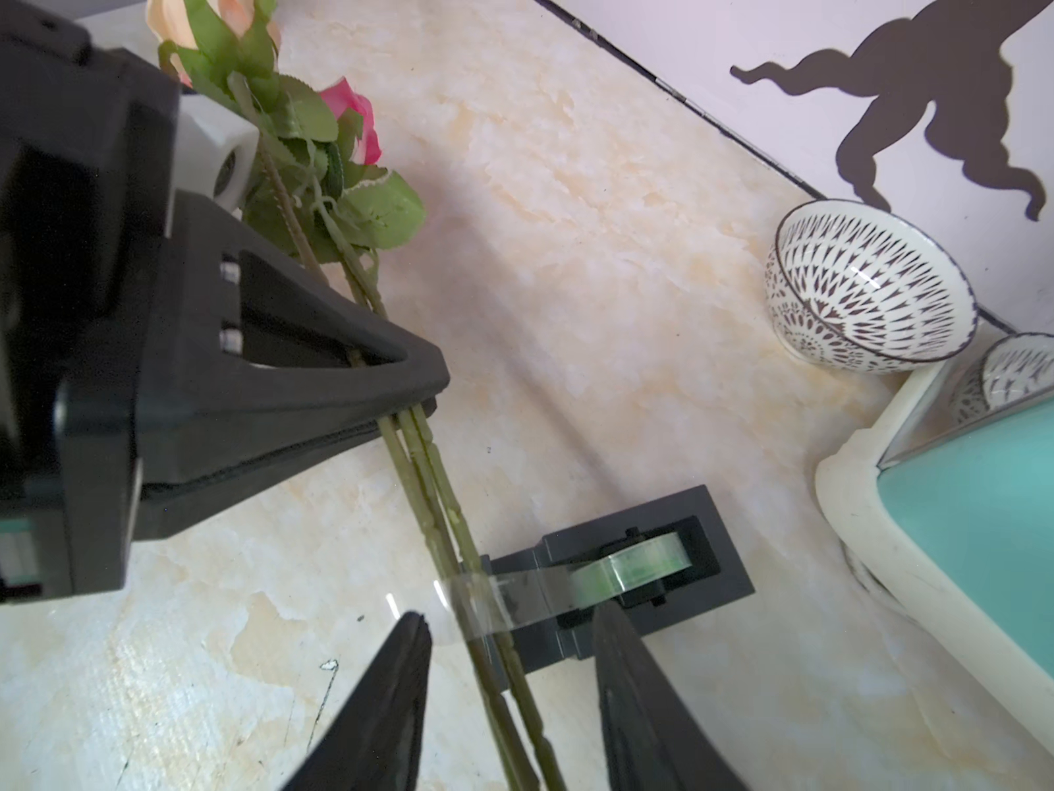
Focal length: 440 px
check: width of the patterned bowl < 29 cm? -> yes
What is the direct line distance between the bouquet seen at (434, 510) and the black tape dispenser seen at (721, 569)? No need to be exact. -> 13 cm
Which has more distance from the camera: the black tape dispenser or the bouquet? -> the black tape dispenser
